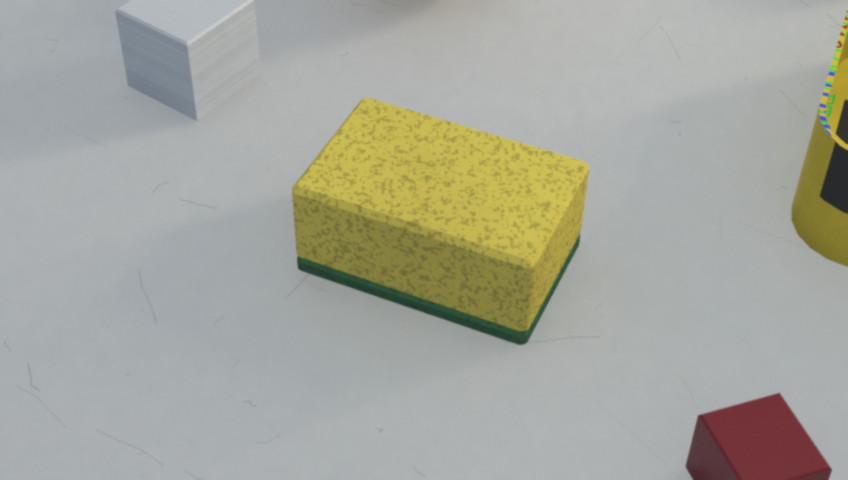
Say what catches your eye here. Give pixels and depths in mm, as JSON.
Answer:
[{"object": "block", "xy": [189, 50], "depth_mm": 521}]

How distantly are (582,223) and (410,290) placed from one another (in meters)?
0.08

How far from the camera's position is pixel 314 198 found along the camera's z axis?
45.7cm

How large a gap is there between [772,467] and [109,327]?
0.736ft

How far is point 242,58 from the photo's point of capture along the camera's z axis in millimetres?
552

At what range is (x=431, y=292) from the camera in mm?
462

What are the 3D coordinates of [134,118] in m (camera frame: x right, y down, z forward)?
(-0.117, -0.049, 0.547)

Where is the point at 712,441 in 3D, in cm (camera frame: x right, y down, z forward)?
(8.6, 6.0, 40.1)

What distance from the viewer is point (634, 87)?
1.858ft

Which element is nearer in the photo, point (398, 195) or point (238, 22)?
point (398, 195)

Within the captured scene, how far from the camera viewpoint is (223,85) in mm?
549

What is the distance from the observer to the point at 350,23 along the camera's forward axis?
59.7cm

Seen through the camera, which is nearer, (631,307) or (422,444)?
(422,444)

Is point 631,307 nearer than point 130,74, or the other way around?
point 631,307

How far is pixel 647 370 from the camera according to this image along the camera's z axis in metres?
0.46

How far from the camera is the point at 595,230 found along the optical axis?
19.82 inches

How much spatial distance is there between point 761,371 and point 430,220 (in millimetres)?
123

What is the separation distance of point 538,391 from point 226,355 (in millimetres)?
106
